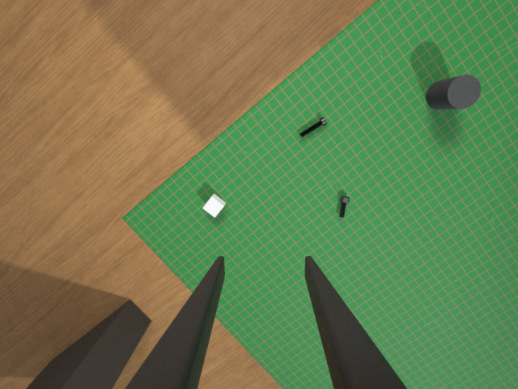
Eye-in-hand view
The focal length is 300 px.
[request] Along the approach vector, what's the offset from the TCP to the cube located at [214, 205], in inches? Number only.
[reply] 8.0
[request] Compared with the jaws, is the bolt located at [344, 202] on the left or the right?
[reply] right
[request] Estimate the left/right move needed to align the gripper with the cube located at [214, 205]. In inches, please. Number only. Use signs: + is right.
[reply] -2.3
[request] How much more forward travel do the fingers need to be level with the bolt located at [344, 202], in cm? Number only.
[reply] 20.9
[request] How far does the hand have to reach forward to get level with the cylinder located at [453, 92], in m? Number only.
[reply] 0.175
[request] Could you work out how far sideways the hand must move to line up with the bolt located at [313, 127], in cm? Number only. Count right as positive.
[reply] 5.5
